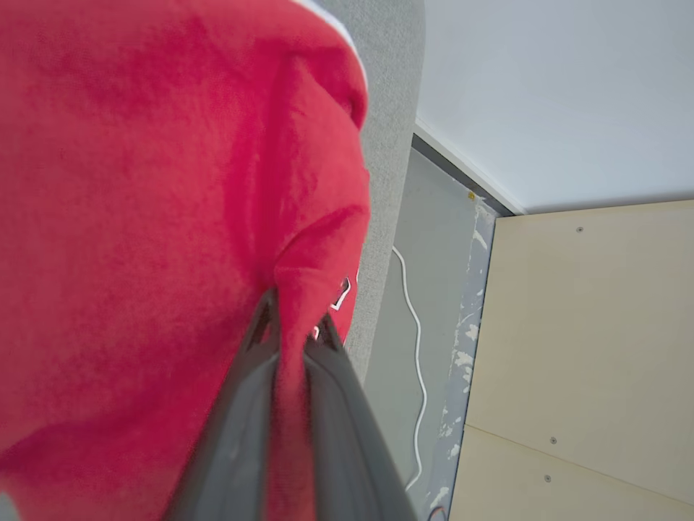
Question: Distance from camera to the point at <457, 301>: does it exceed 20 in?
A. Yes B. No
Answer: A.

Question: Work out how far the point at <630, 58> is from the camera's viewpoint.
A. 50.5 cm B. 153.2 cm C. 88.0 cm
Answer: A.

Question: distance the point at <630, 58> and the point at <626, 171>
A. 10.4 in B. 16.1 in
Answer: A.

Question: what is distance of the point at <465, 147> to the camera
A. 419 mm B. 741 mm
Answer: B.

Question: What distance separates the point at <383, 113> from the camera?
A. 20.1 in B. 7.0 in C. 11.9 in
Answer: C.

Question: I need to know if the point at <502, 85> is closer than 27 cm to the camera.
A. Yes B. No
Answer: B.

